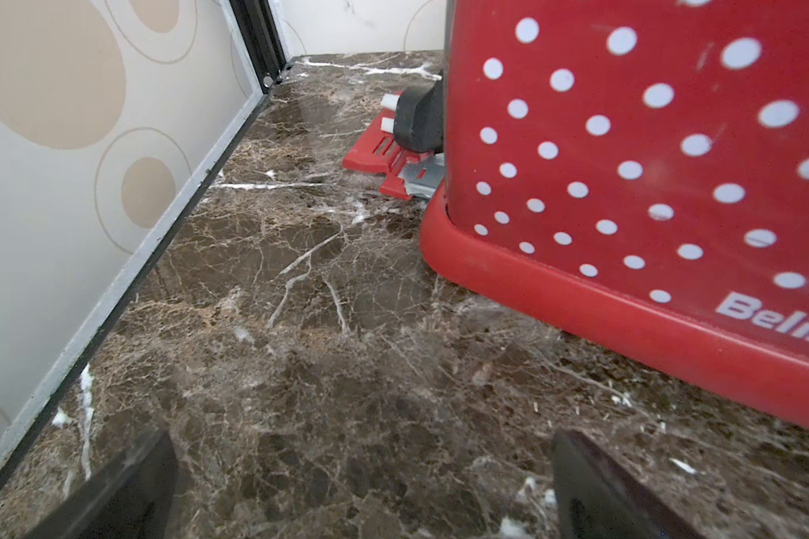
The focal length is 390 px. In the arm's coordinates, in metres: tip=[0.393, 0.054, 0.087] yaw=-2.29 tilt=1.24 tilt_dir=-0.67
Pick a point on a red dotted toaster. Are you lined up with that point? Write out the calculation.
Red dotted toaster: at (683, 122)
Spot straight below the gripper: (392, 515)
Gap right in the picture ≈ 0.091 m
Gap up in the picture ≈ 0.061 m
Picture right, in the arm's axes = (cos(yaw), sin(yaw)) = (cos(-2.29), sin(-2.29)) = (-0.659, -0.752)
Picture up, in the arm's axes = (-sin(yaw), cos(yaw)) = (0.752, -0.659)
Move = gap right × picture right + gap up × picture up = 0.091 × (-0.659, -0.752) + 0.061 × (0.752, -0.659) = (-0.014, -0.109) m
Goal = tip + move = (0.393, 0.054) + (-0.014, -0.109) = (0.379, -0.055) m
Distance to move = √((-0.014)² + (-0.109)²) = 0.110 m
Lined up (within 0.02 m)? 0.110 ≥ 0.02, so no
